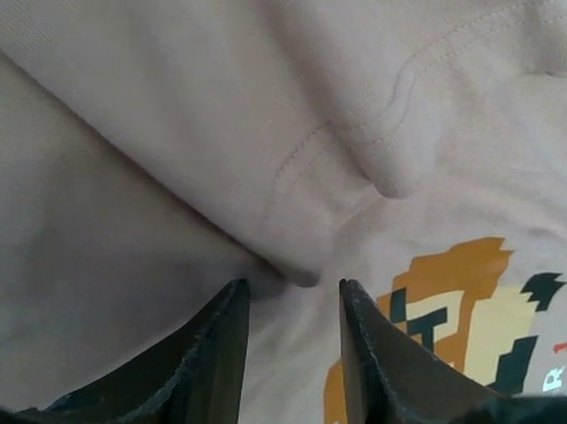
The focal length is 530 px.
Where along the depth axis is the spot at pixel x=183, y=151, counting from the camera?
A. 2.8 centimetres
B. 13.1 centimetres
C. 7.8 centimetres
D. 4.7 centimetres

B.

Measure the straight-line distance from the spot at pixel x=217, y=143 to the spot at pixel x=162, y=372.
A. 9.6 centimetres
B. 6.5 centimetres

B.

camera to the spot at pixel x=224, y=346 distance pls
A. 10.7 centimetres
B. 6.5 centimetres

A.

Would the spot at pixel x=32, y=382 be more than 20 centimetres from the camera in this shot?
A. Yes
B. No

B.

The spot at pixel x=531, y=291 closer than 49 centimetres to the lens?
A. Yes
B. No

A.

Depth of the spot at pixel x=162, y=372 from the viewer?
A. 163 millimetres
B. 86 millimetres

B.

